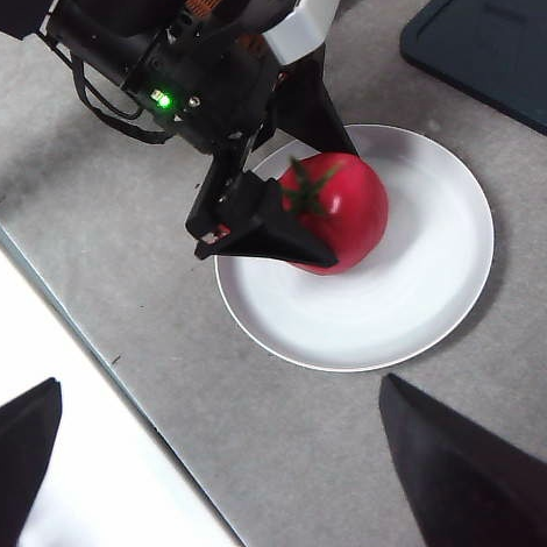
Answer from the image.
end effector lateral offset to the plate at (421, 303): 129 millimeters to the right.
the tomato at (345, 215) separation from fingertips: 215 millimeters.
forward gripper travel left to the plate at (421, 303): 204 millimeters.
